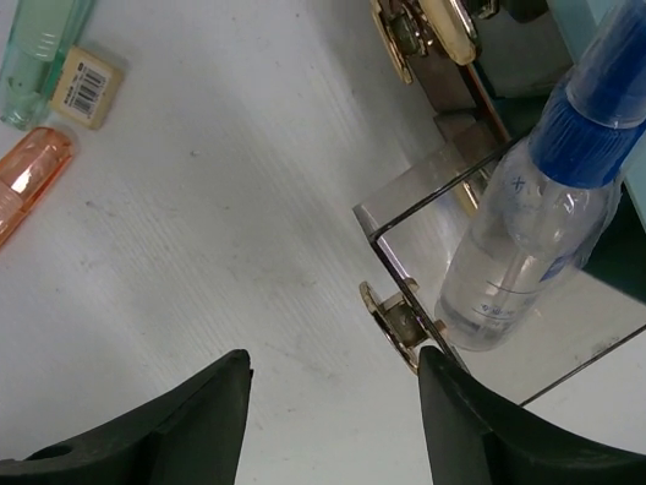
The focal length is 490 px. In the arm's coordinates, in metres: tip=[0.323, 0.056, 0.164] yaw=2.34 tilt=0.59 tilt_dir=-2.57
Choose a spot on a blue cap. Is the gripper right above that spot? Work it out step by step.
Blue cap: at (616, 76)
Going straight down, the gripper lands at: (312, 260)
Error right in the image ≈ 0.053 m
Error up in the image ≈ 0.075 m
Image right, in the arm's axes = (cos(yaw), sin(yaw)) = (cos(2.34), sin(2.34)) = (-0.696, 0.718)
Image up, in the arm's axes = (-sin(yaw), cos(yaw)) = (-0.718, -0.696)
Move = error right · image right + error up · image up = 0.053 · (-0.696, 0.718) + 0.075 · (-0.718, -0.696) = (-0.091, -0.014) m
Target = tip + move = (0.323, 0.056) + (-0.091, -0.014) = (0.232, 0.042) m
Length of the move = √((-0.091)² + (-0.014)²) = 0.092 m
Lined up (within 0.02 m)? 0.092 ≥ 0.02, so no
